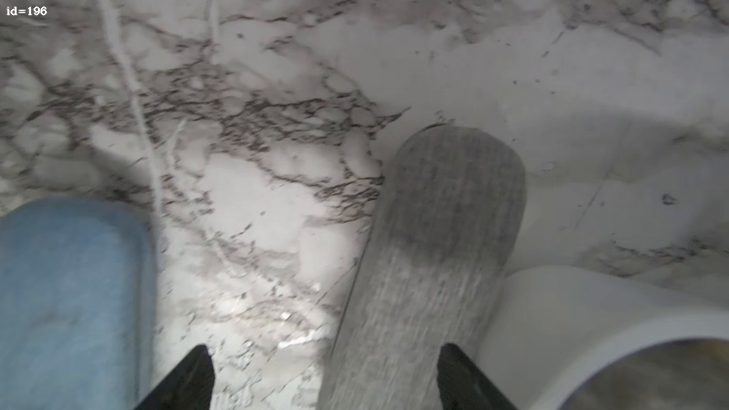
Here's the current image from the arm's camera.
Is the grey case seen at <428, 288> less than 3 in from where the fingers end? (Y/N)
Y.

